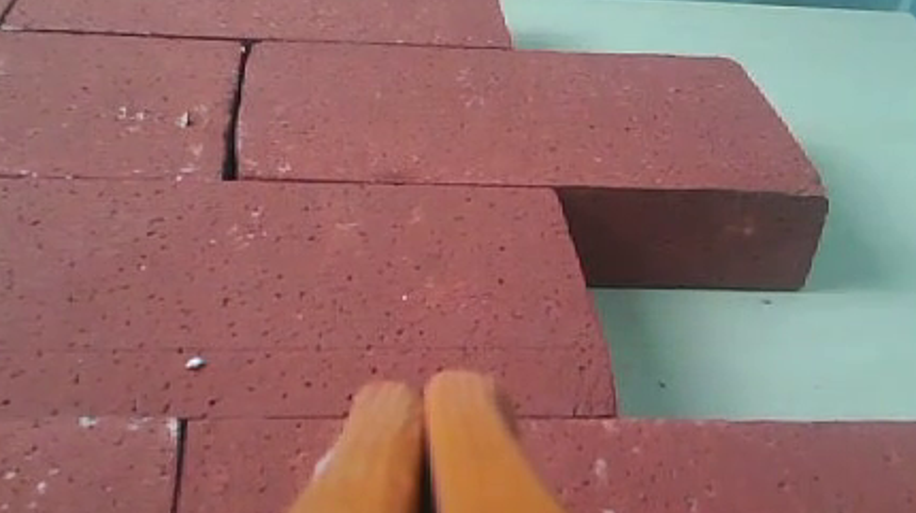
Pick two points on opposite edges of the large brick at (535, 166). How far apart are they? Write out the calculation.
True span ≈ 23.2 cm
Opposite edges: (238, 155), (819, 177)
Span in the image = √((819 − 238)² + (177 − 155)²) = 581 px
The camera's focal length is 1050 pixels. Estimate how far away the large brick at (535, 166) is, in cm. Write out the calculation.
Distance from the camera = focal length × true span / span in the image = 1050 × 23.2 / 581 = 41.9 cm
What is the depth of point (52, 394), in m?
0.29
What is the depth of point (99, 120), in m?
0.42
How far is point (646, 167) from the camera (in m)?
0.42
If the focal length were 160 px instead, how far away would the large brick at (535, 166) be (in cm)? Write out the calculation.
Distance from the camera = focal length × true span / span in the image = 160 × 23.2 / 581 = 6.4 cm
